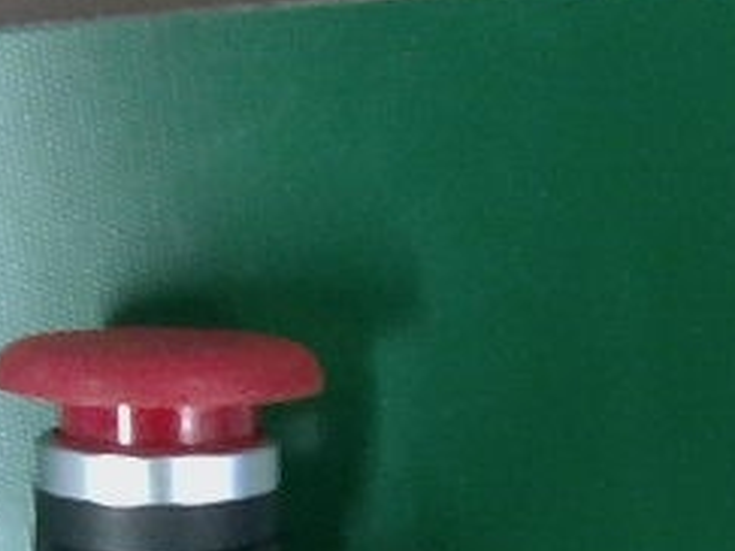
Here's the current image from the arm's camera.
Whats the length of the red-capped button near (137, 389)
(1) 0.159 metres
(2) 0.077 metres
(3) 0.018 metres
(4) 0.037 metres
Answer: 4
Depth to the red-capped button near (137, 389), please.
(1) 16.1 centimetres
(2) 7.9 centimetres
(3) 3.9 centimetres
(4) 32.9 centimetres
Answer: 1
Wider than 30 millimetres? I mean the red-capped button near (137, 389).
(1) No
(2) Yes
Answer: 1
